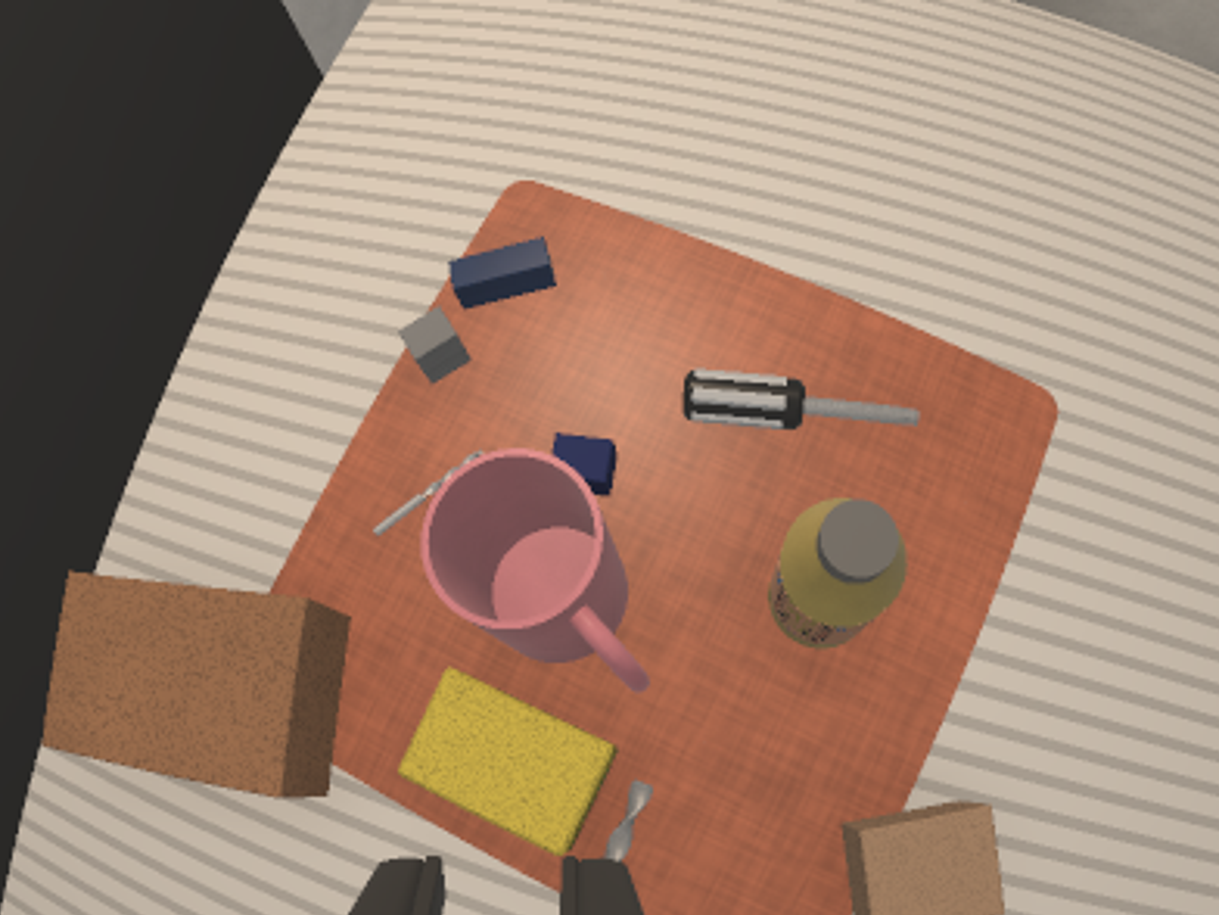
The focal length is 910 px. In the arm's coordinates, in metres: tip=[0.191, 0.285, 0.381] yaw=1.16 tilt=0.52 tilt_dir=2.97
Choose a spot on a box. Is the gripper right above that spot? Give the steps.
Box: pixel (925, 869)
Where the gripper would land: (652, 792)
Error right in the picture ≈ 0.120 m
Error up in the picture ≈ -0.038 m
Picture right, in the arm's axes = (cos(yaw), sin(yaw)) = (cos(1.16), sin(1.16)) = (0.399, 0.917)
Picture up, in the arm's axes = (-sin(yaw), cos(yaw)) = (-0.917, 0.399)
Move = error right × picture right + error up × picture up = 0.120 × (0.399, 0.917) + (-0.038) × (-0.917, 0.399) = (0.083, 0.095) m
New position = tip + move = (0.191, 0.285) + (0.083, 0.095) = (0.274, 0.380) m
Length of the move = √(0.083² + 0.095²) = 0.126 m
Lined up (within 0.02 m)? 0.126 ≥ 0.02, so no
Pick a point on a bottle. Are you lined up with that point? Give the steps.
Bottle: pixel (838, 571)
Where the gripper would land: (652, 792)
Error right in the picture ≈ 0.078 m
Error up in the picture ≈ 0.081 m
Picture right, in the arm's axes = (cos(yaw), sin(yaw)) = (cos(1.16), sin(1.16)) = (0.399, 0.917)
Picture up, in the arm's axes = (-sin(yaw), cos(yaw)) = (-0.917, 0.399)
Move = error right × picture right + error up × picture up = 0.078 × (0.399, 0.917) + 0.081 × (-0.917, 0.399) = (-0.043, 0.104) m
New position = tip + move = (0.191, 0.285) + (-0.043, 0.104) = (0.148, 0.389) m
Length of the move = √((-0.043)² + 0.104²) = 0.113 m
Lined up (within 0.02 m)? 0.113 ≥ 0.02, so no
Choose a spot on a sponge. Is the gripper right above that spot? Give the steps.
Sponge: pixel (508, 760)
Where the gripper would land: (652, 792)
Error right in the picture ≈ -0.065 m
Error up in the picture ≈ 0.016 m
Picture right, in the arm's axes = (cos(yaw), sin(yaw)) = (cos(1.16), sin(1.16)) = (0.399, 0.917)
Picture up, in the arm's axes = (-sin(yaw), cos(yaw)) = (-0.917, 0.399)
Move = error right × picture right + error up × picture up = -0.065 × (0.399, 0.917) + 0.016 × (-0.917, 0.399) = (-0.041, -0.053) m
New position = tip + move = (0.191, 0.285) + (-0.041, -0.053) = (0.150, 0.232) m
Length of the move = √((-0.041)² + (-0.053)²) = 0.067 m
Lined up (within 0.02 m)? 0.067 ≥ 0.02, so no
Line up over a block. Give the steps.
Block: pixel (589, 459)
Where the gripper would land: (652, 792)
Error right in the picture ≈ -0.025 m
Error up in the picture ≈ 0.163 m
Picture right, in the arm's axes = (cos(yaw), sin(yaw)) = (cos(1.16), sin(1.16)) = (0.399, 0.917)
Picture up, in the arm's axes = (-sin(yaw), cos(yaw)) = (-0.917, 0.399)
Move = error right × picture right + error up × picture up = -0.025 × (0.399, 0.917) + 0.163 × (-0.917, 0.399) = (-0.159, 0.042) m
New position = tip + move = (0.191, 0.285) + (-0.159, 0.042) = (0.032, 0.327) m
Length of the move = √((-0.159)² + 0.042²) = 0.164 m
Lined up to begin with (within 0.02 m)? 0.164 ≥ 0.02, so no
